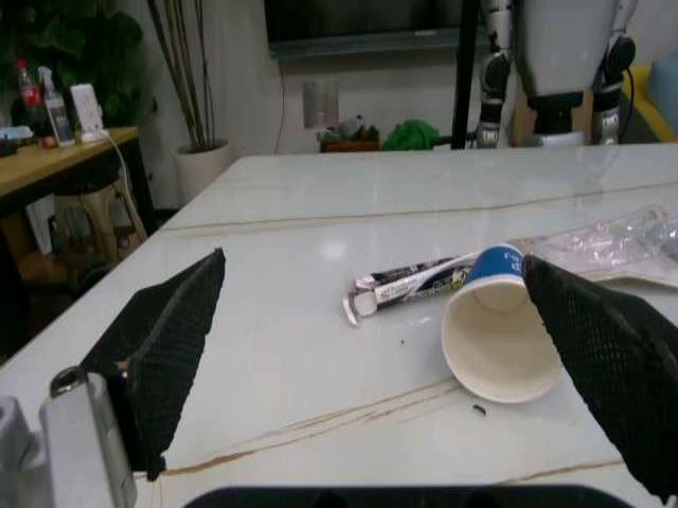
Q: What's the camera depth reading for the spot at pixel [32, 242]? I need it in mm.
A: 2461 millimetres.
Q: In this image, is the dark wrapper near [414, 285] over 840 millimetres away from the camera?
A: No.
Q: Tell me how far into the scene the tipped blue-banded paper cup near [498, 332] sits, measured from the camera. I need it in mm.
A: 278 millimetres.
Q: Next: depth of the spot at pixel [611, 67] minus depth of the spot at pixel [170, 321]. I need it in mm.
A: 741 millimetres.
Q: At what distance from the camera does the spot at pixel [87, 336] appear? I need it in mm.
A: 379 millimetres.
Q: What's the camera's distance to the spot at pixel [32, 222]? I need it in mm.
A: 2401 millimetres.
Q: From the camera, how far is the spot at pixel [390, 101]? I need it in mm.
A: 2365 millimetres.
Q: Please tell me the depth of the spot at pixel [190, 193] as seen from the camera. I need it in mm.
A: 2274 millimetres.
